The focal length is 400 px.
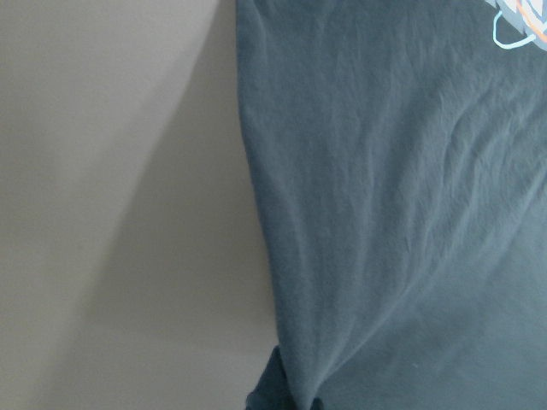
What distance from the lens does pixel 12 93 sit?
0.689ft

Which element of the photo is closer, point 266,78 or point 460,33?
point 266,78

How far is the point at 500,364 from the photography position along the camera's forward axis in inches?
14.94

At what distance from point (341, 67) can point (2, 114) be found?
0.707 feet

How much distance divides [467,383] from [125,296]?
12.10 inches

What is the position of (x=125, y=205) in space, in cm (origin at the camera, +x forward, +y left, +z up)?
(24.1, 9.0, 0.1)

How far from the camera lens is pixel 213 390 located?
0.912 ft

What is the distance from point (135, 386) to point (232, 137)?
6.80 inches

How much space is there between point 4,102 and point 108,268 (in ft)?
0.349

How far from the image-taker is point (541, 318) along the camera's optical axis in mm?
414

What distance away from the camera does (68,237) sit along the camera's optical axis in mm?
228

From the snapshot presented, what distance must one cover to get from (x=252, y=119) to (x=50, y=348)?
18.5cm

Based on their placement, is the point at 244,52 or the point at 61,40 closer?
the point at 61,40

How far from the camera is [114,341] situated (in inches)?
9.60

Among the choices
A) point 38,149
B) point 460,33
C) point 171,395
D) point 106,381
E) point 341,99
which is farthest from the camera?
point 460,33

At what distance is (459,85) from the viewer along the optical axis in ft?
1.156

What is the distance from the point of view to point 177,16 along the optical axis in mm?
247

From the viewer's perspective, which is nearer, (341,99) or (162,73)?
(162,73)

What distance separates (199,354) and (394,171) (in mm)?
198

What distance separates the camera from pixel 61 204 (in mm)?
225

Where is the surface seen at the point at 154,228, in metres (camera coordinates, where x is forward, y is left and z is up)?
(0.250, 0.075, -0.013)

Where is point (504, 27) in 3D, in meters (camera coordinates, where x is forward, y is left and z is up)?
(0.377, -0.220, 0.171)

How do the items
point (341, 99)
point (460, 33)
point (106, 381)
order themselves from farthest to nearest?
point (460, 33) → point (341, 99) → point (106, 381)
